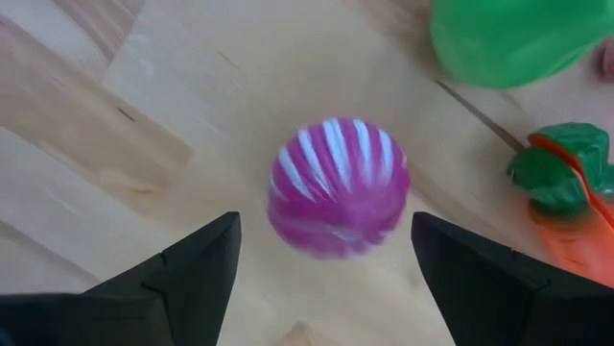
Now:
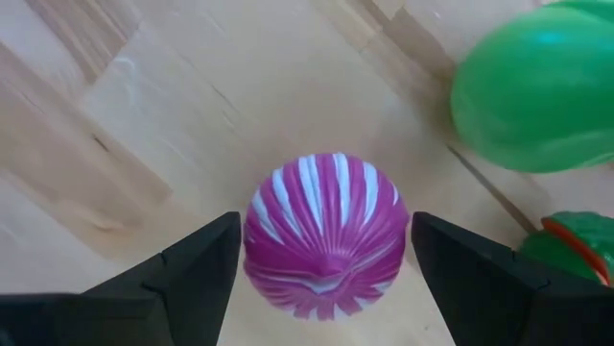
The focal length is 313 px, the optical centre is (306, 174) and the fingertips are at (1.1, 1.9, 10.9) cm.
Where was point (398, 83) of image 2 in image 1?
[385, 27]
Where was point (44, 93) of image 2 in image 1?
[73, 77]
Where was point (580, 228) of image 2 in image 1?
[557, 133]
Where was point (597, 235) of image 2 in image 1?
[573, 139]
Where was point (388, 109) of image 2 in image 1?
[376, 52]
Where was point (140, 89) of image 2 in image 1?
[154, 62]
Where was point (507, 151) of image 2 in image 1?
[481, 69]
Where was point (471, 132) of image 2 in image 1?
[451, 59]
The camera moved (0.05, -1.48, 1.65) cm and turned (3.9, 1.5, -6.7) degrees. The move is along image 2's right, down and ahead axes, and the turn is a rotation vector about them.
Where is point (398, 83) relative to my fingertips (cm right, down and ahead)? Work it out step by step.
In image 1: (385, 27)
Lens distortion: small
Without the rotation = (385, 27) rotated by (-3.9, -1.5, 6.7) degrees = (389, 62)
Disparity in y = 62 - 83 = -21 px
Pixels from centre = 62 - 174 = -112 px
Depth = (focal length * move down - pixels from centre * move ahead) / disparity = (313 * (-1.48) - (-112) * 1.65) / (-21) = (-463.24 - (-184.8)) / (-21) = -278.44 / (-21) = 13.3 cm
Right of the camera = (x - centre x) * depth / focal length = (398 - 306) * 13.3 / 313 = 3.9 cm
Down from the camera = (y - centre y) * depth / focal length = (83 - 174) * 13.3 / 313 = -3.9 cm
From the fingertips = (right, down, depth) - fingertips = (3.9, -3.9, 13.3) - (1.1, 1.9, 10.9) = (2.8, -5.8, 2.4) cm
If I closed now, would that point be between the fingertips? no
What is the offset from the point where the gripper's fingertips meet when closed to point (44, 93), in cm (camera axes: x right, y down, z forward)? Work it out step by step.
In image 1: (73, 77)
Lens distortion: small
Without the rotation = (73, 77) rotated by (-3.9, -1.5, 6.7) degrees = (77, 72)
Disparity in x = 77 - 44 = 33 px
Pixels from centre = 77 - 306 = -229 px
Depth = (focal length * move right - pixels from centre * move ahead) / disparity = (313 * 0.05 - (-229) * 1.65) / 33 = (15.65 - (-377.85)) / 33 = 393.5 / 33 = 11.9 cm
Right of the camera = (x - centre x) * depth / focal length = (44 - 306) * 11.9 / 313 = -10.0 cm
Down from the camera = (y - centre y) * depth / focal length = (93 - 174) * 11.9 / 313 = -3.1 cm
From the fingertips = (right, down, depth) - fingertips = (-10.0, -3.1, 11.9) - (1.1, 1.9, 10.9) = (-11.1, -5.0, 1.0) cm
If I closed now, would that point be between the fingertips? no
